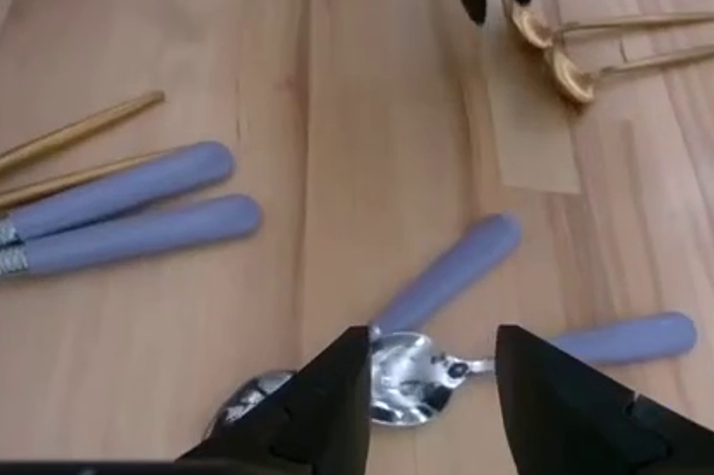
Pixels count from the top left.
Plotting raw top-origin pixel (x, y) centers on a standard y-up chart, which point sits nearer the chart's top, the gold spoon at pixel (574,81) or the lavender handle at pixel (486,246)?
The lavender handle.
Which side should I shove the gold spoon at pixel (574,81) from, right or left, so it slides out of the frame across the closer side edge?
Left.
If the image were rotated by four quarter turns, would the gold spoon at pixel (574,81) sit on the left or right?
Right.
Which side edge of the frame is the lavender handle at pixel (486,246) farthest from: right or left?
Left.
